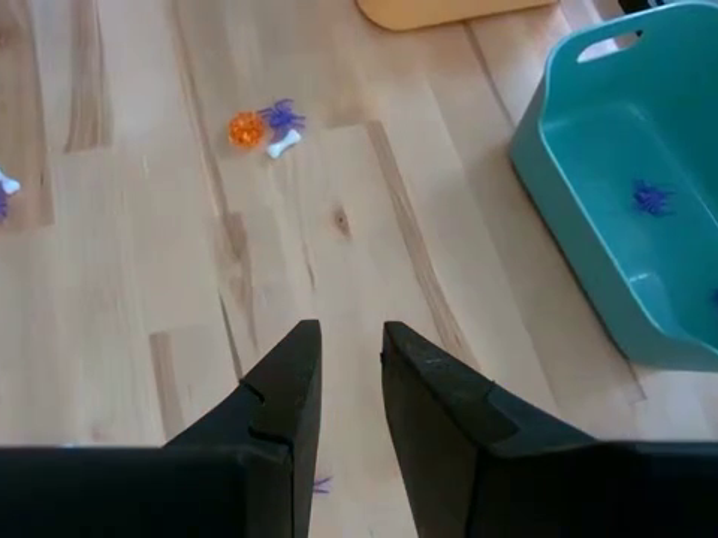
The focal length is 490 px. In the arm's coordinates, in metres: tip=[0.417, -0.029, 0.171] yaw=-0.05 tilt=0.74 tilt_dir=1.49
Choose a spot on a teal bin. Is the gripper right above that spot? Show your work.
Teal bin: pixel (678, 165)
Going straight down, the gripper lands at: (322, 415)
Error right in the picture ≈ 0.248 m
Error up in the picture ≈ 0.169 m
Picture right, in the arm's axes = (cos(yaw), sin(yaw)) = (cos(-0.05), sin(-0.05)) = (0.999, -0.050)
Picture up, in the arm's axes = (-sin(yaw), cos(yaw)) = (0.050, 0.999)
Move = error right × picture right + error up × picture up = 0.248 × (0.999, -0.050) + 0.169 × (0.050, 0.999) = (0.256, 0.156) m
Target = tip + move = (0.417, -0.029) + (0.256, 0.156) = (0.673, 0.127) m
Distance to move = √(0.256² + 0.156²) = 0.300 m
Lined up (within 0.02 m)? 0.300 ≥ 0.02, so no
